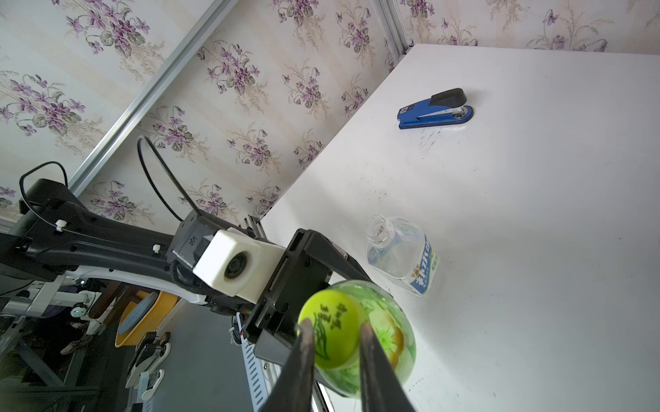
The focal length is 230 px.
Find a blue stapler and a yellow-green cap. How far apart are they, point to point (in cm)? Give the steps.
Blue stapler: pixel (441, 110), depth ~ 48.5 cm
Yellow-green cap: pixel (335, 313), depth ~ 9.4 cm
Offset in the image plane ~ 31.9 cm
Depth offset = 48.5 - 9.4 = 39.1 cm
Total distance = sqrt(offset in the image plane**2 + depth offset**2) = sqrt(31.9**2 + 39.1**2) = 50.5 cm
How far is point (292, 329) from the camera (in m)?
0.199
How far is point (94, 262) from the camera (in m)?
0.273
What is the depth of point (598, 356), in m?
0.245
